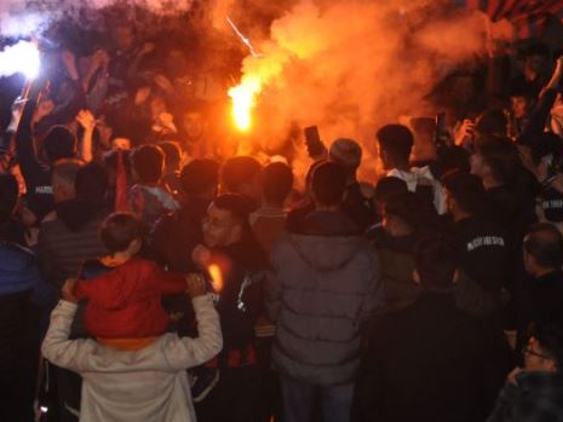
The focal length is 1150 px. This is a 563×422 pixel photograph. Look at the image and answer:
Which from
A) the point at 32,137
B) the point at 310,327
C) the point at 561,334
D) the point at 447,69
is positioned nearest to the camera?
the point at 561,334

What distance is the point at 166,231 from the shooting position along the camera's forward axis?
22.2 feet

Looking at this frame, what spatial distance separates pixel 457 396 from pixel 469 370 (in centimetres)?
13

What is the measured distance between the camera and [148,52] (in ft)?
44.5

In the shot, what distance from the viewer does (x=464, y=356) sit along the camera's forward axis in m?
5.44

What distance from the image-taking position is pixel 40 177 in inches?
350

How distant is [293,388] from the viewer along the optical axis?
20.7 ft

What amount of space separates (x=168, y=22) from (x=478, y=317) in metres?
9.76

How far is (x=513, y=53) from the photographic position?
15428 millimetres

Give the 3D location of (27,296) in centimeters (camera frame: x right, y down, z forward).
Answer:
(-143, 48, 644)

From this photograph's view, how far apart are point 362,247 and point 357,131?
690 centimetres

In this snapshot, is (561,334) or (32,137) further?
(32,137)

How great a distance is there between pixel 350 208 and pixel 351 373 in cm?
144

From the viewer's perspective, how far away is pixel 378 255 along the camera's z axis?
6.34 meters

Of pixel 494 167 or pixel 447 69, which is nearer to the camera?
pixel 494 167

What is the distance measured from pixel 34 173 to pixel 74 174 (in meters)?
2.12

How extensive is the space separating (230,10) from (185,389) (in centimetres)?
980

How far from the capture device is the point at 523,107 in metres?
11.2

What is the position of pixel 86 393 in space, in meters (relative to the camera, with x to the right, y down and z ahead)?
(-0.91, 0.85, 5.39)

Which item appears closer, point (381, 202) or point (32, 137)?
point (381, 202)

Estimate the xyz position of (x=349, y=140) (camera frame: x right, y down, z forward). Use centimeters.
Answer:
(46, -48, 792)

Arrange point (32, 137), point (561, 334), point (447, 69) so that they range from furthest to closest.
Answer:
1. point (447, 69)
2. point (32, 137)
3. point (561, 334)

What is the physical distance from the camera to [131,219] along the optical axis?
18.0ft
